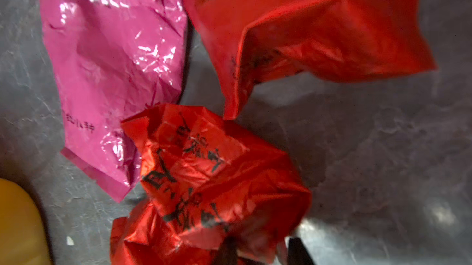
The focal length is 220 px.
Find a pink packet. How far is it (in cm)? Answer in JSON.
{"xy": [112, 14], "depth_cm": 9.6}
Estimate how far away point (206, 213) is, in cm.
7.7
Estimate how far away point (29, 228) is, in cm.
17.7
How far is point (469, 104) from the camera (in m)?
0.081
